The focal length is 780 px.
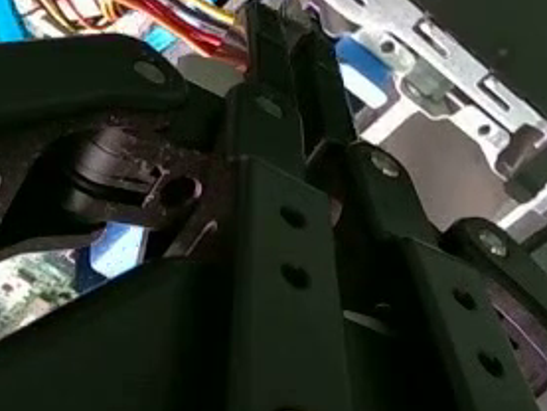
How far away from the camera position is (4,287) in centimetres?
42.6

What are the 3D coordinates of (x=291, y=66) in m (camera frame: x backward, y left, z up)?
(-0.154, -0.003, 0.028)

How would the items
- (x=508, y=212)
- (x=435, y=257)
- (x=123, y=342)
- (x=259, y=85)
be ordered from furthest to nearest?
1. (x=508, y=212)
2. (x=259, y=85)
3. (x=435, y=257)
4. (x=123, y=342)

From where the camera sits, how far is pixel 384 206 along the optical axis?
117 mm

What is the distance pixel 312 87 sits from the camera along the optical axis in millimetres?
145

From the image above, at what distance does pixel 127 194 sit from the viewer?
0.367ft

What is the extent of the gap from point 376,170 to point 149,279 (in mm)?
52

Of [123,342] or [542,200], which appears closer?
[123,342]

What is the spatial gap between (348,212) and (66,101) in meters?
0.046

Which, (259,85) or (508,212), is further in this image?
(508,212)

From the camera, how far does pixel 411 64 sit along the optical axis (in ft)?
0.633

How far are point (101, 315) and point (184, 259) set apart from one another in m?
0.015

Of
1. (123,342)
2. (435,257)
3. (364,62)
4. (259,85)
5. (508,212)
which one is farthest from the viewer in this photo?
(508,212)

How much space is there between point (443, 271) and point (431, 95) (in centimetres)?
11.2

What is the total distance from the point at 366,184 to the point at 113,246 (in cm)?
12.4

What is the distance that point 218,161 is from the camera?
108mm

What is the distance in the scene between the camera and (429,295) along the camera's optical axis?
95 mm

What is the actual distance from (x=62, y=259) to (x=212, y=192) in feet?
1.089

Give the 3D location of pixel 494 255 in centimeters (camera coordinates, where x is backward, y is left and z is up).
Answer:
(-12.2, -3.4, -0.7)

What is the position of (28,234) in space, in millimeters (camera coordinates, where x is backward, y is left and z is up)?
(-104, 33, -4)

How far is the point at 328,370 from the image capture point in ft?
0.249

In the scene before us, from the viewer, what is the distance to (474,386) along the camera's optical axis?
8.4 centimetres

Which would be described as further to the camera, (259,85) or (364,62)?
(364,62)
